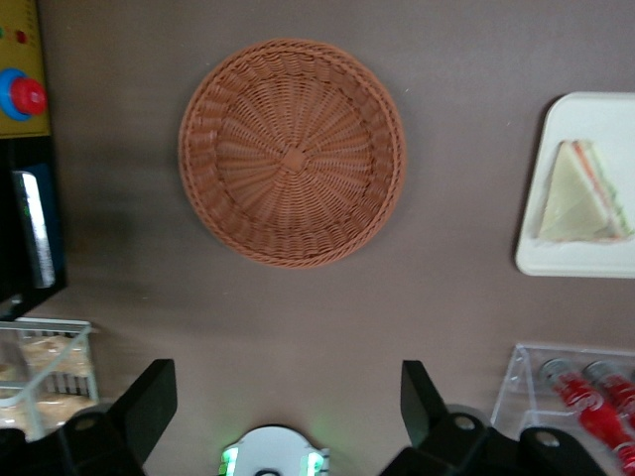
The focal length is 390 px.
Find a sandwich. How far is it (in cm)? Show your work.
Position in the image: (582, 210)
Opposite edges: (585, 140), (585, 241)
Size in pixels = 241 − 140 = 101 px
Real size ≈ 14.6 cm
Distance from the camera = focal length × real size ÷ size in pixels = 390 × 14.6 ÷ 101 = 56.4 cm
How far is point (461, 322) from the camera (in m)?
0.640
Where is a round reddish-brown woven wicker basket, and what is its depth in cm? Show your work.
Position in the image: (292, 148)
Opposite edges: (292, 39), (292, 267)
Size in pixels = 267 − 39 = 228 px
Real size ≈ 29.0 cm
Distance from the camera = focal length × real size ÷ size in pixels = 390 × 29.0 ÷ 228 = 49.6 cm
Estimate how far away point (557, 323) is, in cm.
63.7
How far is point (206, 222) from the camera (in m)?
0.528
